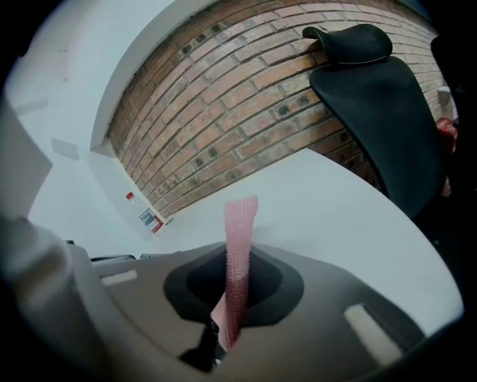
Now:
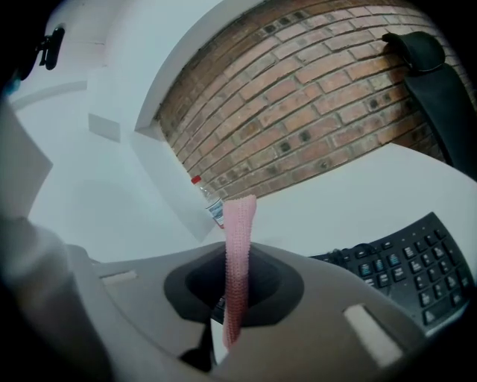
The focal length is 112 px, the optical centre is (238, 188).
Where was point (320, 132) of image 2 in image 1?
[225, 147]
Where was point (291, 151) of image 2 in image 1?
[204, 165]
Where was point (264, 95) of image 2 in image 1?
[178, 118]
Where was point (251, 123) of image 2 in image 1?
[171, 143]
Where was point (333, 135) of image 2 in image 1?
[238, 148]
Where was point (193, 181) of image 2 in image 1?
[127, 197]
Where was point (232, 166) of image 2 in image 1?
[165, 179]
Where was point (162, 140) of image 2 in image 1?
[113, 156]
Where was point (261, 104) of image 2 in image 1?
[176, 126]
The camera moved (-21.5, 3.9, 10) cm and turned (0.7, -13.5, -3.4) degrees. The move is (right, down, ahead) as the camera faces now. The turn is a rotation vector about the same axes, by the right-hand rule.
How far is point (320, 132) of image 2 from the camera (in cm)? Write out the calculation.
Match in image 1: (225, 147)
Lens distortion: too large to triangulate
Depth by eye ≈ 30.0 cm
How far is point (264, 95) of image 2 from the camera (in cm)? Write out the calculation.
Match in image 1: (178, 118)
Lens distortion: too large to triangulate
Depth by eye ≈ 31.5 cm
